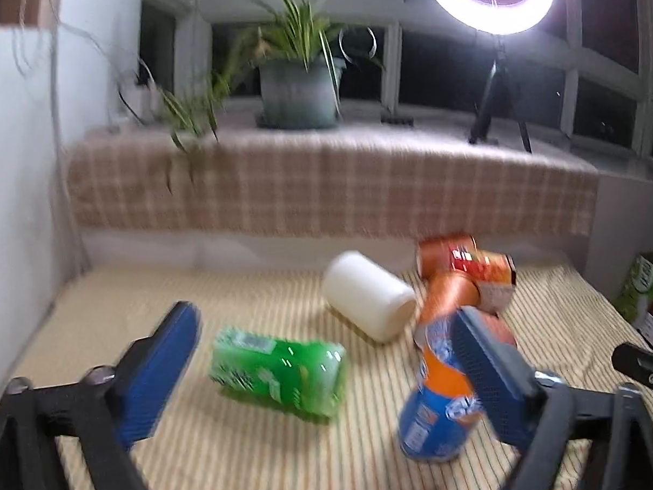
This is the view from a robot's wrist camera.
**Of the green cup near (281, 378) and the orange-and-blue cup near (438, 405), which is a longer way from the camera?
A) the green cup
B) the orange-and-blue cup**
A

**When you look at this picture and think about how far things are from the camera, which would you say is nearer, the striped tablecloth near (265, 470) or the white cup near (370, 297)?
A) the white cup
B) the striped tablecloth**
B

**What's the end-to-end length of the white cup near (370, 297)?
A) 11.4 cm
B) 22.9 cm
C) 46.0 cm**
A

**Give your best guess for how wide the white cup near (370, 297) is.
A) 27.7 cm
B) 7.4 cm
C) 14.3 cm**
B

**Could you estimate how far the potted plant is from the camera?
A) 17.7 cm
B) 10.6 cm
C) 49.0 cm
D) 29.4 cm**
C

